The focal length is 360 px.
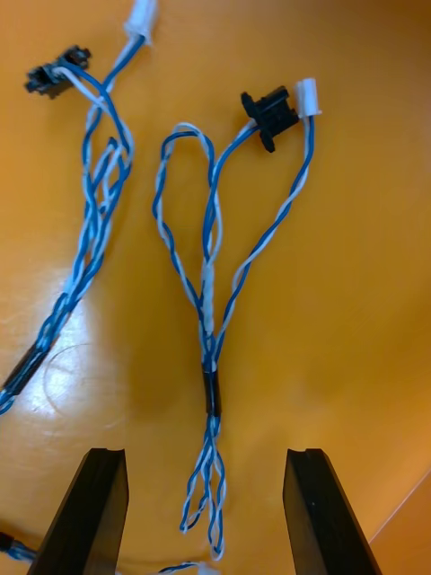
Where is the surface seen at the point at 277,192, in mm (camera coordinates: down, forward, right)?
(-26, 97, 19)

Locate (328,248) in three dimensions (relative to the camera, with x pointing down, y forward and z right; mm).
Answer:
(-11, 104, 35)

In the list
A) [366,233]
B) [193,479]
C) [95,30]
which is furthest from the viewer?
[193,479]

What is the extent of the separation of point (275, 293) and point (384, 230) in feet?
0.120

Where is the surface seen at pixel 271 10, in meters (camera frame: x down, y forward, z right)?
(-0.065, 0.082, 0.015)

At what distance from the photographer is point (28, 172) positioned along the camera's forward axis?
0.091m

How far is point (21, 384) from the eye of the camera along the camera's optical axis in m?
0.108

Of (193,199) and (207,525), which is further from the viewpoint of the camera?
(207,525)

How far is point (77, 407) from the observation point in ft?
0.386

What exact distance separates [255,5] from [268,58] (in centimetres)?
1.1

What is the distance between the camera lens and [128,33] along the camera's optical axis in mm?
80

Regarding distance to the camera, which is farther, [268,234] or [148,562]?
[148,562]

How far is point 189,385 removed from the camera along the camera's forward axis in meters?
0.117

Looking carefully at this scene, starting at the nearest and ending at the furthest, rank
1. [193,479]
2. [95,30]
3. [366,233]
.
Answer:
[95,30] → [366,233] → [193,479]

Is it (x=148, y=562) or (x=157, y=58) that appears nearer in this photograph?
(x=157, y=58)

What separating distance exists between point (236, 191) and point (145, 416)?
3.13 inches

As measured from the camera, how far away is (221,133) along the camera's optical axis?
0.298ft

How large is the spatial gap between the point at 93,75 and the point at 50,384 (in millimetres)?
90

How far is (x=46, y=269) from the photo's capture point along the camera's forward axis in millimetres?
100

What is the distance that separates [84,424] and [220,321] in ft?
0.195

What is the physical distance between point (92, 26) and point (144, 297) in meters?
0.068

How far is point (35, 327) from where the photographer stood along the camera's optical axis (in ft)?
0.346

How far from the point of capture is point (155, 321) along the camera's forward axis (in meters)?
0.108
